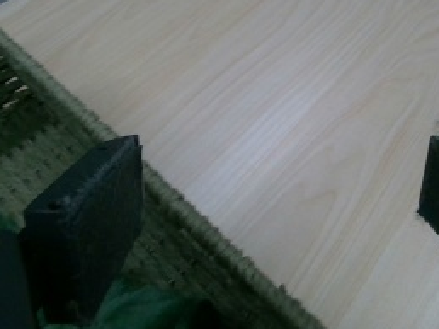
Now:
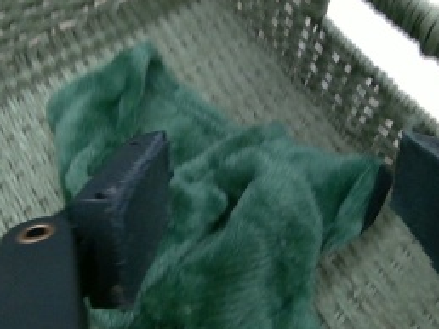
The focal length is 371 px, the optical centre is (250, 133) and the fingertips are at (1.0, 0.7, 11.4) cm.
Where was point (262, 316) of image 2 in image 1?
out of view
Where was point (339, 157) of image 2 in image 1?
[162, 300]
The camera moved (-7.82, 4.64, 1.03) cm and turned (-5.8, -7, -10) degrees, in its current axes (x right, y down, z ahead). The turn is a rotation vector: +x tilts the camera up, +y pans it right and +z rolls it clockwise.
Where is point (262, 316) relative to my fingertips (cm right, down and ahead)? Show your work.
Match in image 1: out of view, so can't triangulate
Depth ≈ 14.8 cm
Right of the camera = (x − centre x) × depth ÷ focal length = (262 − 250) × 14.8 ÷ 371 = 0.5 cm
Down from the camera = (y − centre y) × depth ÷ focal length = (316 − 133) × 14.8 ÷ 371 = 7.3 cm
Offset = (right, down, depth) − fingertips = (0.5, 7.3, 14.8) − (1.0, 0.7, 11.4) = (-0.5, 6.6, 3.4) cm
Between the fingers? no
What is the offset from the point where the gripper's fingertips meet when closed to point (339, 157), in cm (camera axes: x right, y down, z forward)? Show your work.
Match in image 1: (162, 300)
Lens distortion: small
Without the rotation = (162, 300) rotated by (5.8, 7, 10) degrees = (188, 241)
Disparity in x = 188 − 339 = -151 px
Pixels from centre = 188 − 250 = -62 px
Depth = (focal length × move right − pixels from centre × move ahead) ÷ disparity = (371 × (-7.82) − (-62) × 1.03) ÷ (-151) = (-2901.22 − (-63.86)) ÷ (-151) = -2837.36 ÷ (-151) = 18.8 cm
Right of the camera = (x − centre x) × depth ÷ focal length = (339 − 250) × 18.8 ÷ 371 = 4.5 cm
Down from the camera = (y − centre y) × depth ÷ focal length = (157 − 133) × 18.8 ÷ 371 = 1.2 cm
Offset = (right, down, depth) − fingertips = (4.5, 1.2, 18.8) − (1.0, 0.7, 11.4) = (3.5, 0.5, 7.4) cm
Between the fingers? no
